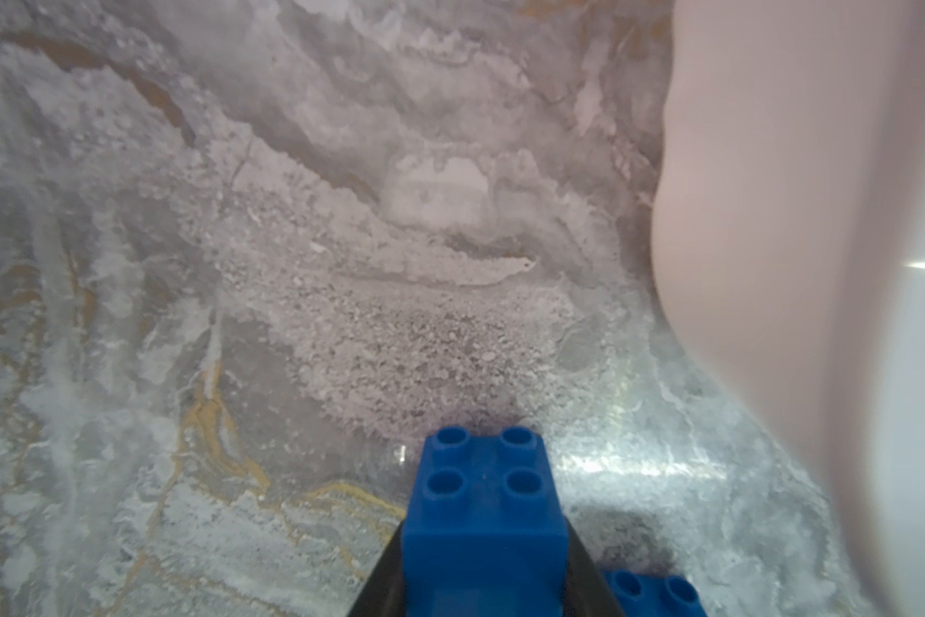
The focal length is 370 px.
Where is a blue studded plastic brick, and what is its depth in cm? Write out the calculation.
Position in the image: (485, 527)
Edge pixels: (401, 543), (567, 543)
Apparent size = 567 − 401 = 166 px
True size ≈ 3.1 cm
Depth = focal length × true size / apparent size = 370 × 3.1 / 166 = 6.9 cm
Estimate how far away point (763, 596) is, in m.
0.116
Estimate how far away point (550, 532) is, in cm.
7.0
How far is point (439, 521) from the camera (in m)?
0.072
